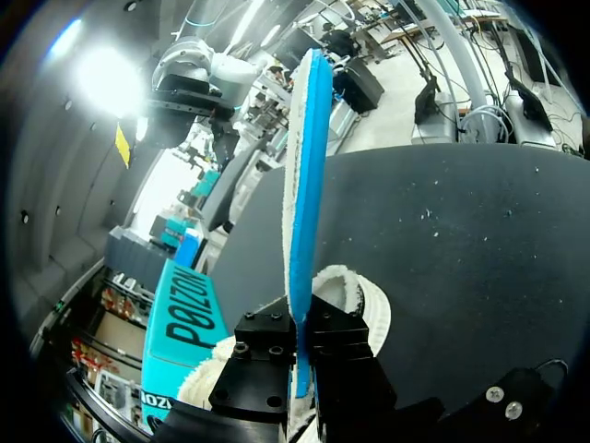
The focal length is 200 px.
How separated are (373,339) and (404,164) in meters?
0.20

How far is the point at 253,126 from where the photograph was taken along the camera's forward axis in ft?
11.44

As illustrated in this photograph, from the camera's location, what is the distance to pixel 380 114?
158.1 centimetres

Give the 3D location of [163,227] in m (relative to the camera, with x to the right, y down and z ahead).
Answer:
(-1.277, 0.001, 1.489)

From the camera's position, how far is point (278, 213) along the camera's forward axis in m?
0.40

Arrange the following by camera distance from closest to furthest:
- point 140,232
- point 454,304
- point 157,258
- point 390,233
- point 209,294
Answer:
point 454,304
point 390,233
point 209,294
point 157,258
point 140,232

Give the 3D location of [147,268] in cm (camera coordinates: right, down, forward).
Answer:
(-132.4, 35.0, 126.5)

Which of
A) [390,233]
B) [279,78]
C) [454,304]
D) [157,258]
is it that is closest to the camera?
[454,304]

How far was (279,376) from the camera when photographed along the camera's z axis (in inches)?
2.08

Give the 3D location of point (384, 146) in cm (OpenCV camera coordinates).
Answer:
(66.4, -64.1, 134.6)

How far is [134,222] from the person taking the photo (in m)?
3.61

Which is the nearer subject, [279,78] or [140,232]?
[279,78]

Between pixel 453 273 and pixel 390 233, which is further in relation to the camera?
pixel 390 233

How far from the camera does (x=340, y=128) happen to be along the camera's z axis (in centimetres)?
170.9

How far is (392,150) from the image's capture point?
238 millimetres

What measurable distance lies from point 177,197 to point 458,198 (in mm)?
5263

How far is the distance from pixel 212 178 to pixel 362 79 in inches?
89.05

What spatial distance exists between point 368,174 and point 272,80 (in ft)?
6.37

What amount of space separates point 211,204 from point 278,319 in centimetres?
156.4

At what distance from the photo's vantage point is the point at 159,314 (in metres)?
0.25

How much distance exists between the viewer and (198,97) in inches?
6.22

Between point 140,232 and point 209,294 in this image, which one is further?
point 140,232

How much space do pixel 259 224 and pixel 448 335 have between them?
42.3 centimetres
